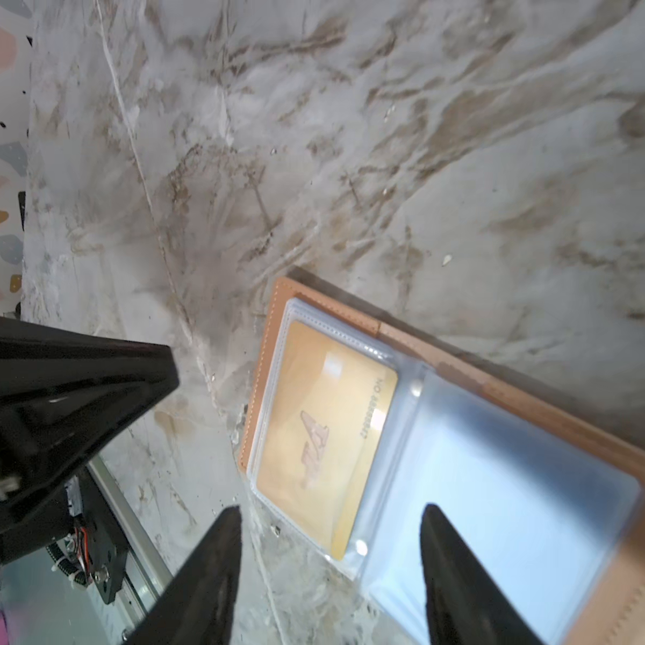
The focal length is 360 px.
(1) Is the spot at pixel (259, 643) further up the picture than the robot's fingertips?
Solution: no
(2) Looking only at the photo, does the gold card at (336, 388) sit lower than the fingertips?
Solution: no
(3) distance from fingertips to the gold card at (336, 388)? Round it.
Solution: 7 cm
